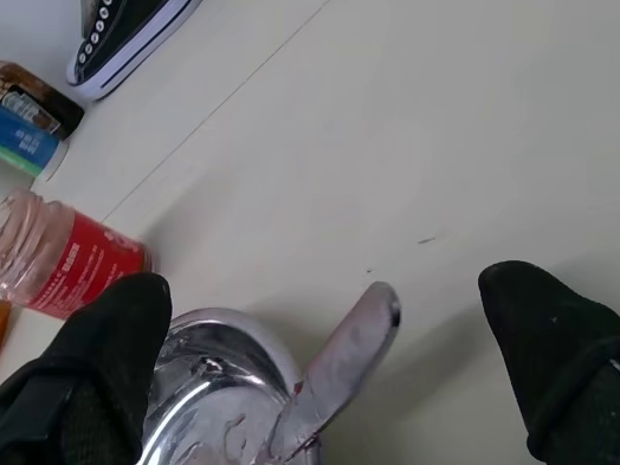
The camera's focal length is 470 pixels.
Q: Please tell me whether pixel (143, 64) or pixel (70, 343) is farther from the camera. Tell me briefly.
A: Pixel (143, 64) sits farther back.
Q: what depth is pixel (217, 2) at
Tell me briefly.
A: Pixel (217, 2) sits about 45.2 centimeters away.
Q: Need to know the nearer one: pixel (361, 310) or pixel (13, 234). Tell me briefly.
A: Pixel (361, 310) is nearer.
